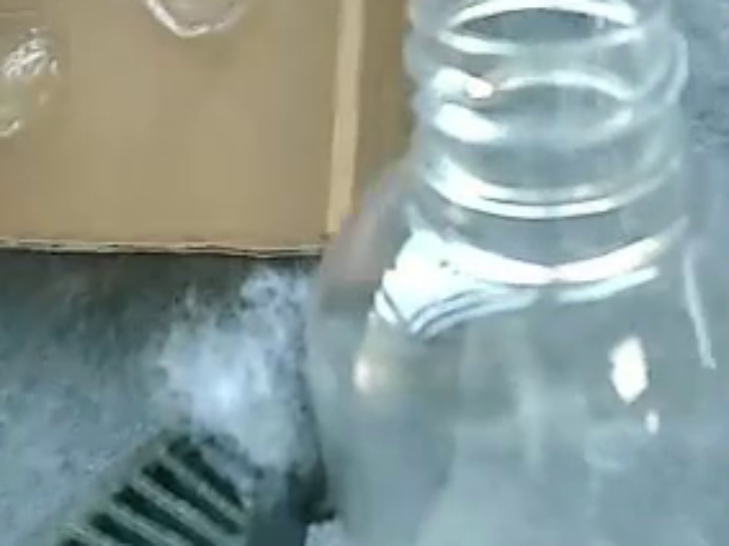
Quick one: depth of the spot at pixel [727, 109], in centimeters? Roughly 25.5 cm.
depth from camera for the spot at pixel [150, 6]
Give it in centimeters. It's 30.5 cm away.
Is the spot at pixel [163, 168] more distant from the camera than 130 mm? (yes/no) Yes.
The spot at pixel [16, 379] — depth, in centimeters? Close to 31.7 cm.
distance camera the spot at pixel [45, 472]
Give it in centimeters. Roughly 31.2 cm.
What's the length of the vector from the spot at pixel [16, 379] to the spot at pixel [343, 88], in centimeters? The distance is about 13.4 cm.
